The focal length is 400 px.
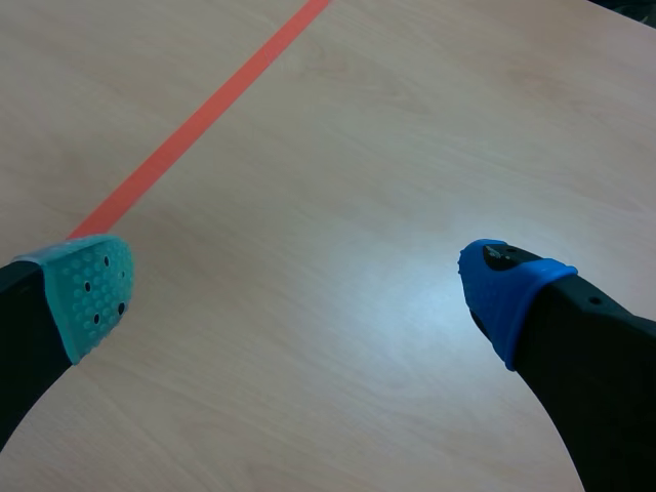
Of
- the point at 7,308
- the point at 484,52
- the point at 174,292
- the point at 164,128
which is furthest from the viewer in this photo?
the point at 484,52

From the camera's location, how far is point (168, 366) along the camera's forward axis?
0.849 feet

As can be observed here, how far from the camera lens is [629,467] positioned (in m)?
0.064

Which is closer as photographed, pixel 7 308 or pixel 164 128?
pixel 7 308

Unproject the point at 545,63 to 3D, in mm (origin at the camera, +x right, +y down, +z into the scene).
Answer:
(231, -198, 433)

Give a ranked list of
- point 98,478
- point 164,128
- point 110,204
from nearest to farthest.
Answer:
point 98,478
point 110,204
point 164,128

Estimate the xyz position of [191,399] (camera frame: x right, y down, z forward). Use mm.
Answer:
(-91, 98, 252)

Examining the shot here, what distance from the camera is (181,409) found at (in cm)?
24.9

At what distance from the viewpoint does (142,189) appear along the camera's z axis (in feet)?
1.022

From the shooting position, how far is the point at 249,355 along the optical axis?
268mm

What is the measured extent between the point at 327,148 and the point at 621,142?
295 mm

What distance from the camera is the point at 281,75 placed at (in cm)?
38.1

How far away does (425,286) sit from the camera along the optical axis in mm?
304

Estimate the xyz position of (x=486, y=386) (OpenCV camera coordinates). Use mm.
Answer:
(105, 99, 276)

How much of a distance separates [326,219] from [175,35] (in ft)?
0.811

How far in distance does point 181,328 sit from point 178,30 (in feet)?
0.979

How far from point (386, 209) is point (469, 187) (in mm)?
81

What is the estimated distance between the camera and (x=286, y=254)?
30.2 centimetres

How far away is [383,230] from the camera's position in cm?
32.1

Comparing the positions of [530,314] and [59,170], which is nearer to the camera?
[530,314]

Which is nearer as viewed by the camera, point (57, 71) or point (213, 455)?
point (213, 455)

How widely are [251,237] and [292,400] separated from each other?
121 millimetres

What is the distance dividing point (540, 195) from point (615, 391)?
325 millimetres
